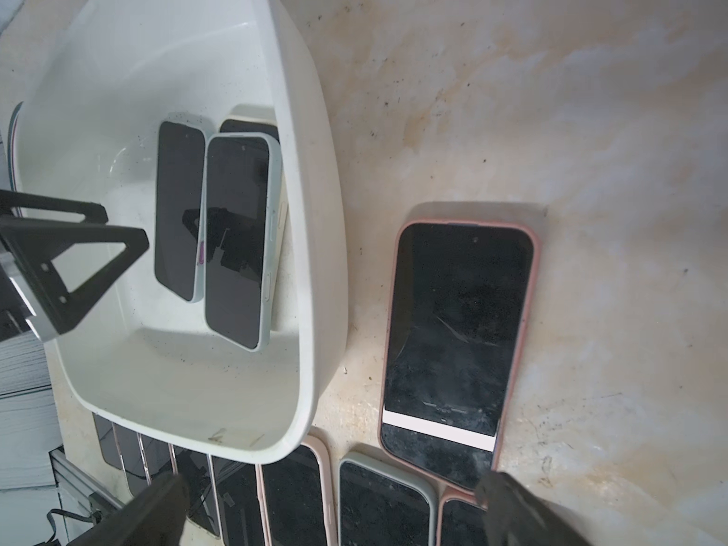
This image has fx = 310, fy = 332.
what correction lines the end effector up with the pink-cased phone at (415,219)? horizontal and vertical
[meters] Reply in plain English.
In the plane at right angles to the fingers, the tool must move to align with the pink-cased phone at (415,219) by 0.045 m right and 0.043 m up.

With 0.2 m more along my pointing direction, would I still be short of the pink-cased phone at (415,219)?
No.

